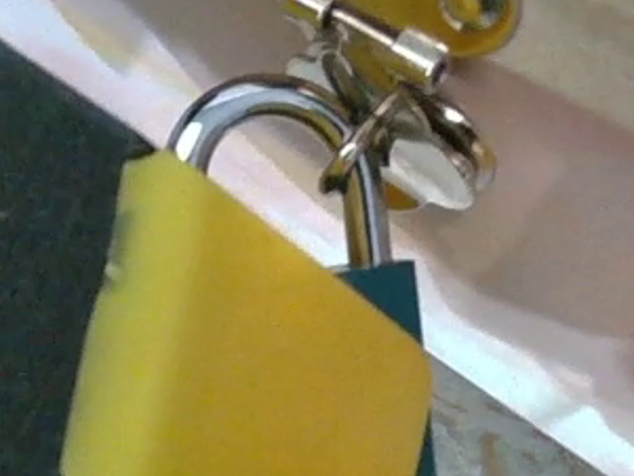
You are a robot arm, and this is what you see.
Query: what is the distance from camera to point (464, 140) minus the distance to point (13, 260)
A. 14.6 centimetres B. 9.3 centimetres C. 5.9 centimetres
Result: C
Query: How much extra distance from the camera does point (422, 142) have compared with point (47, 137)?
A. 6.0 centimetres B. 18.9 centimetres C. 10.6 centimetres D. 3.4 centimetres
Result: A
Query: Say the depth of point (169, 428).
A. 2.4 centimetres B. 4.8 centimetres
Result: B
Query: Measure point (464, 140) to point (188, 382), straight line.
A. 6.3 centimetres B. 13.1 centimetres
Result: A
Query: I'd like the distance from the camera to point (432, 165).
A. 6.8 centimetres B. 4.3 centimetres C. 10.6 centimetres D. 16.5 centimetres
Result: C
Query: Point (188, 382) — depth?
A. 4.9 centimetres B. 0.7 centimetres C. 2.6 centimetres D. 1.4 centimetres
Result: A
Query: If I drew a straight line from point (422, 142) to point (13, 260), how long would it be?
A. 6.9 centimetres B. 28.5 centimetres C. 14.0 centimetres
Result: A
